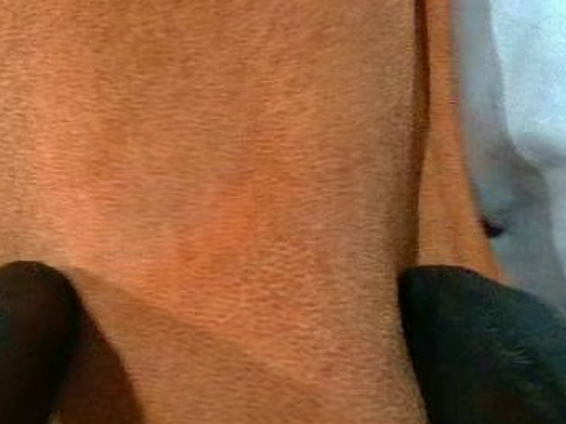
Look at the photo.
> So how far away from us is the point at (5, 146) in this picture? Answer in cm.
9.9 cm
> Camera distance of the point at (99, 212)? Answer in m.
0.097 m
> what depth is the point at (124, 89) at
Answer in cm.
9.4 cm
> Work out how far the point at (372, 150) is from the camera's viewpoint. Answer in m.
0.095 m
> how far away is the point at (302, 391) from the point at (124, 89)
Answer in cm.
4.9 cm
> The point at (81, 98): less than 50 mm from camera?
No
